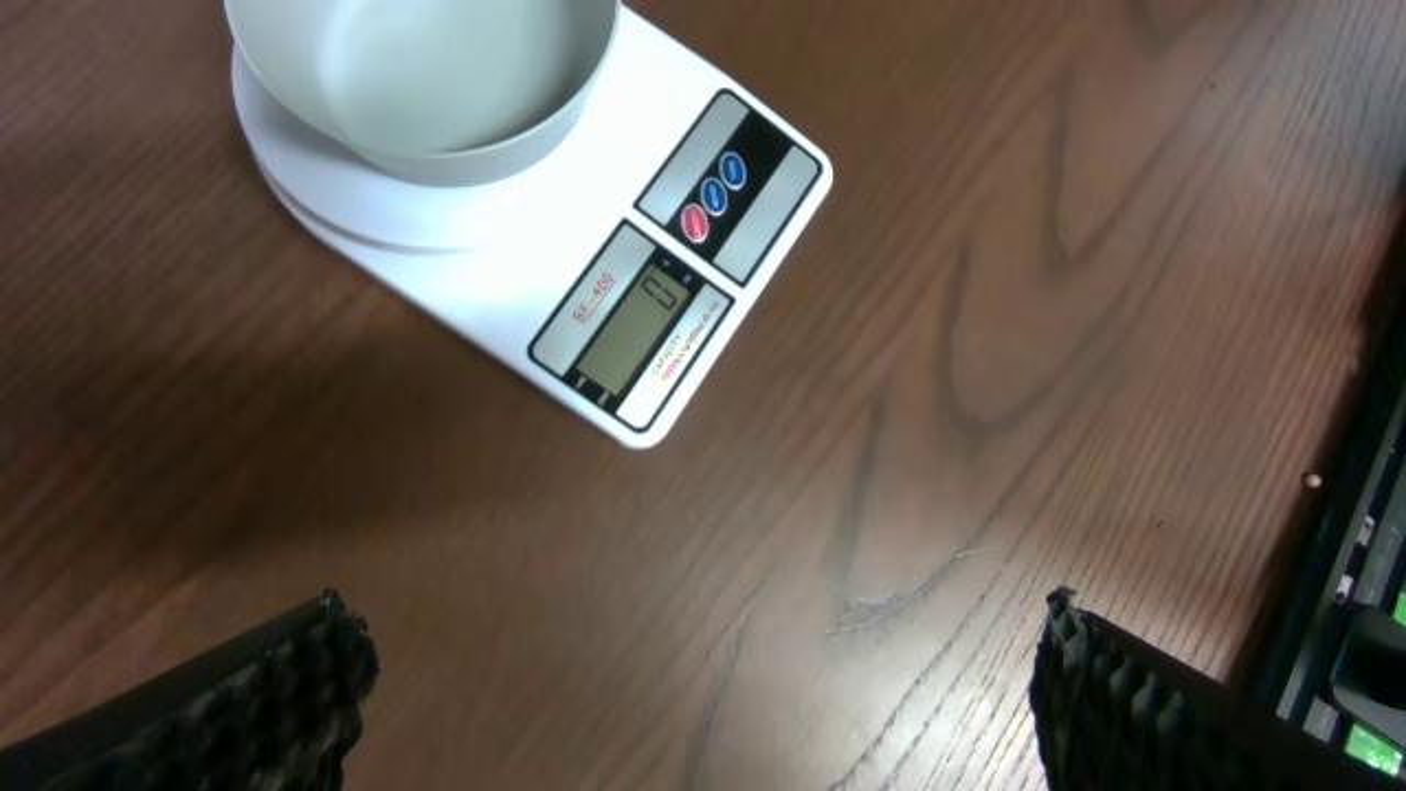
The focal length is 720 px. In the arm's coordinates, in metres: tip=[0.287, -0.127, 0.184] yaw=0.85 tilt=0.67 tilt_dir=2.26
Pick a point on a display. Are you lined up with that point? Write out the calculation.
Display: at (644, 326)
Going straight down, the gripper lands at: (645, 580)
Offset right in the picture: about -0.004 m
Offset up in the picture: about 0.097 m
Picture right, in the arm's axes = (cos(yaw), sin(yaw)) = (cos(0.85), sin(0.85)) = (0.660, 0.751)
Picture up, in the arm's axes = (-sin(yaw), cos(yaw)) = (-0.751, 0.660)
Move = offset right * picture right + offset up * picture up = -0.004 * (0.660, 0.751) + 0.097 * (-0.751, 0.660) = (-0.075, 0.061) m
Target = tip + move = (0.287, -0.127) + (-0.075, 0.061) = (0.212, -0.066) m
Distance to move = sqrt((-0.075)^2 + 0.061^2) = 0.097 m
Lined up (within 0.02 m)? 0.097 >= 0.02, so no
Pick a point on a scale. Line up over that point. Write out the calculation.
Scale: at (475, 262)
Going straight down, the gripper lands at: (645, 580)
Offset right in the picture: about -0.070 m
Offset up in the picture: about 0.117 m
Picture right, in the arm's axes = (cos(yaw), sin(yaw)) = (cos(0.85), sin(0.85)) = (0.660, 0.751)
Picture up, in the arm's axes = (-sin(yaw), cos(yaw)) = (-0.751, 0.660)
Move = offset right * picture right + offset up * picture up = -0.070 * (0.660, 0.751) + 0.117 * (-0.751, 0.660) = (-0.134, 0.025) m
Target = tip + move = (0.287, -0.127) + (-0.134, 0.025) = (0.153, -0.102) m
Distance to move = sqrt((-0.134)^2 + 0.025^2) = 0.136 m
Lined up before the move (within 0.02 m)? 0.136 >= 0.02, so no
